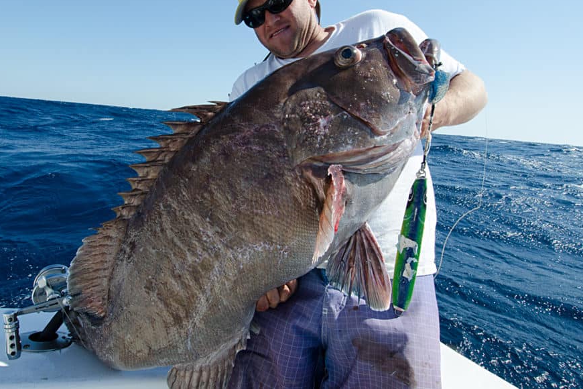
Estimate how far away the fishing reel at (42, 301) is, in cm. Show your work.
Edges: (47, 265), (46, 352)
True size ~ 15.7 cm
Size in the image = sqrt((47 - 46)**2 + (352 - 265)**2) = 87 px
Focal length ~ 430 px
Depth = focal length * true size / size in the image = 430 * 15.7 / 87 = 77.6 cm
